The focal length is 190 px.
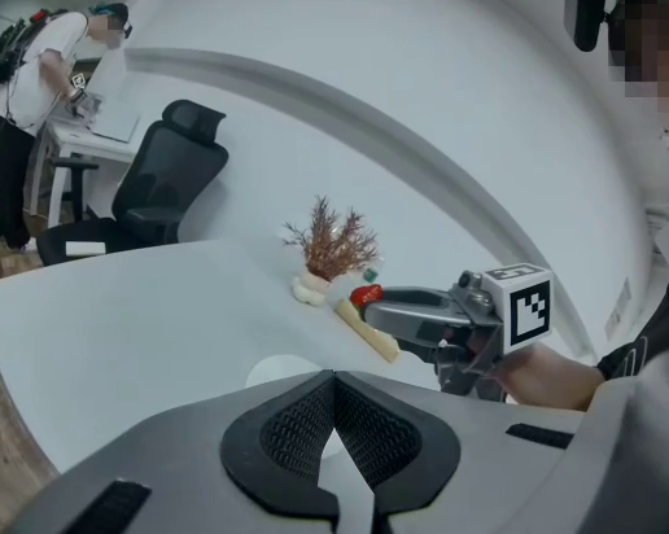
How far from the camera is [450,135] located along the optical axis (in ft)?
2.26

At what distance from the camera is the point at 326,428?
3.46 inches

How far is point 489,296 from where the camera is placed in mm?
162

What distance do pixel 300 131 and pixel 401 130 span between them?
18.76 inches

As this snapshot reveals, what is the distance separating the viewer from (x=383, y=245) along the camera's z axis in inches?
37.23

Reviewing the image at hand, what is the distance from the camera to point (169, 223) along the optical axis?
0.51 metres

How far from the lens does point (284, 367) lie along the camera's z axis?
0.25 metres

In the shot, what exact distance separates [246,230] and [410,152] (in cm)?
90.7

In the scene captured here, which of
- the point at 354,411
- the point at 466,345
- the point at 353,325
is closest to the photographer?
the point at 354,411

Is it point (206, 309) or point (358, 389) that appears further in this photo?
point (206, 309)

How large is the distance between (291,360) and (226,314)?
5.15 inches

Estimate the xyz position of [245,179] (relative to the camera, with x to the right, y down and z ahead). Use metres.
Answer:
(-0.453, -0.457, 0.915)

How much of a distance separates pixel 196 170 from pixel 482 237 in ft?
4.76

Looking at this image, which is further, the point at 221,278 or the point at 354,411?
the point at 221,278

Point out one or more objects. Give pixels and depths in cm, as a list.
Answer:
- strawberry (363, 293): 19.9 cm
- plate (283, 370): 24.8 cm
- black office chair (164, 185): 69.8 cm

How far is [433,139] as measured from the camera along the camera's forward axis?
69.9 cm

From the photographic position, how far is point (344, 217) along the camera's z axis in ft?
3.05

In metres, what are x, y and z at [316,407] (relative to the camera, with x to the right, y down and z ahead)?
(-0.008, 0.071, 0.085)
